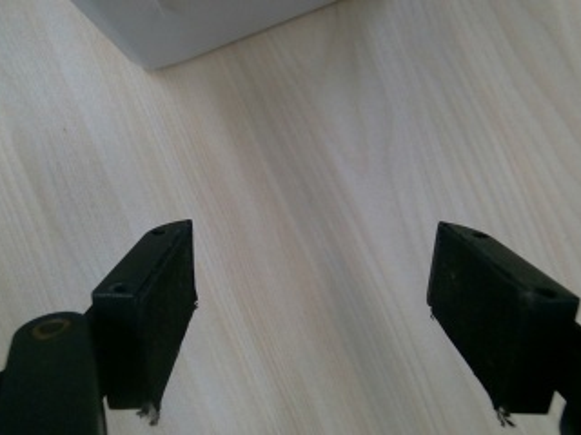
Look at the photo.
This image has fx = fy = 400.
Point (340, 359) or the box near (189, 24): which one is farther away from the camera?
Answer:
point (340, 359)
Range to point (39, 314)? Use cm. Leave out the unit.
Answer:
20.9
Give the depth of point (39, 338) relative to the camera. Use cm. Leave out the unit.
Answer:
6.1
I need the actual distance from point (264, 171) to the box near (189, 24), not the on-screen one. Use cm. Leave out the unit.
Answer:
8.2
